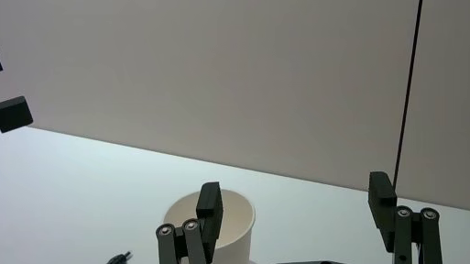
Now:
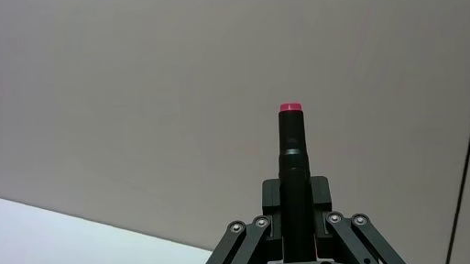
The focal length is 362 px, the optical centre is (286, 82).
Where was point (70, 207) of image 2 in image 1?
[99, 136]
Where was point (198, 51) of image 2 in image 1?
[191, 1]
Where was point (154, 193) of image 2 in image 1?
[165, 121]
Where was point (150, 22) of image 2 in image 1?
out of view
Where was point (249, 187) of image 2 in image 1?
[240, 111]
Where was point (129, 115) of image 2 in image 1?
[140, 57]
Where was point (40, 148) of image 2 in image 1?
[71, 89]
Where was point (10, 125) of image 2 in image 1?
[44, 71]
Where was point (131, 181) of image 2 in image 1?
[146, 112]
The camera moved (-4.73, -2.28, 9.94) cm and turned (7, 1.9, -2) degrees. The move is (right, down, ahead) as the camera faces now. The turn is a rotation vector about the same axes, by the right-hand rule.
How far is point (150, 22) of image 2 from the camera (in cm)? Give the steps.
Match in image 1: out of view, so can't triangulate
Depth ≈ 45.5 cm
